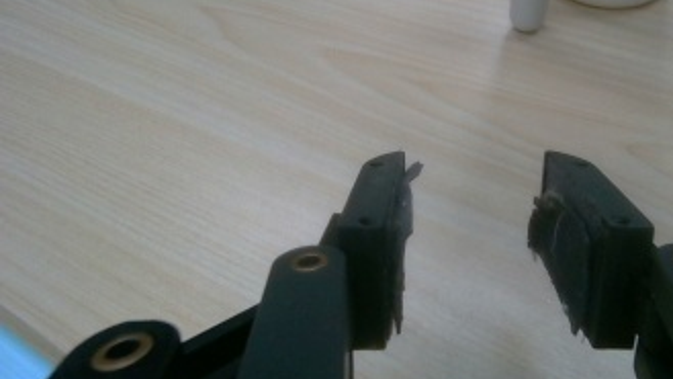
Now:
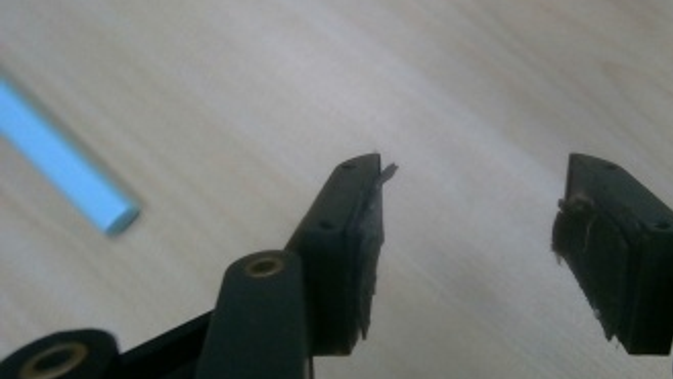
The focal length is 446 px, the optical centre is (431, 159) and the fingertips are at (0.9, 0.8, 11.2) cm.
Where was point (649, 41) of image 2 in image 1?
[661, 116]
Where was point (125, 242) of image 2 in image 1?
out of view
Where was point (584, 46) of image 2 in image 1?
[600, 135]
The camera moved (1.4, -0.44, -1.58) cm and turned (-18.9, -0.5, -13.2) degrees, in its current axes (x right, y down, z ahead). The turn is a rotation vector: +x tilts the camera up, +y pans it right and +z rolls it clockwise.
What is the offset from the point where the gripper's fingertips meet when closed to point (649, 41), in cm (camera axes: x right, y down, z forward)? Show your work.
Match in image 1: (661, 116)
Lens distortion: small
Corrected for the turn = (661, 116) rotated by (18.9, 0.5, 13.2) degrees = (704, 19)
Disparity in x = 704 - 649 = 55 px
Pixels from centre = 704 - 431 = 273 px
Depth = (focal length * move right - pixels from centre * move ahead) / disparity = (446 * 1.4 - 273 * (-1.58)) / 55 = (624.4 - (-431.34)) / 55 = 1055.74 / 55 = 19.2 cm
Right of the camera = (x - centre x) * depth / focal length = (649 - 431) * 19.2 / 446 = 9.4 cm
Down from the camera = (y - centre y) * depth / focal length = (41 - 159) * 19.2 / 446 = -5.1 cm
From the fingertips = (right, down, depth) - fingertips = (9.4, -5.1, 19.2) - (0.9, 0.8, 11.2) = (8.5, -5.9, 8.0) cm
Between the fingers? no
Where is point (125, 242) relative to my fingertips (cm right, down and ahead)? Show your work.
Match in image 1: out of view, so can't triangulate
Depth by eye ~ 15.7 cm
Right of the camera ~ -10.9 cm
Down from the camera ~ 3.0 cm
From the fingertips = (right, down, depth) - fingertips = (-10.9, 3.0, 15.7) - (0.9, 0.8, 11.2) = (-11.8, 2.2, 4.5) cm
Between the fingers? no
